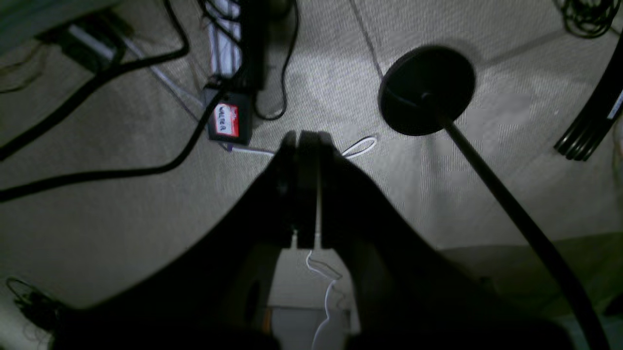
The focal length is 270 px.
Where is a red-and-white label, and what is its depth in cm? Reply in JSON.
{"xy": [226, 111], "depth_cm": 56.2}
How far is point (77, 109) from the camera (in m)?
0.65
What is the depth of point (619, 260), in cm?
112.3
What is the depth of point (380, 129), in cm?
69.3
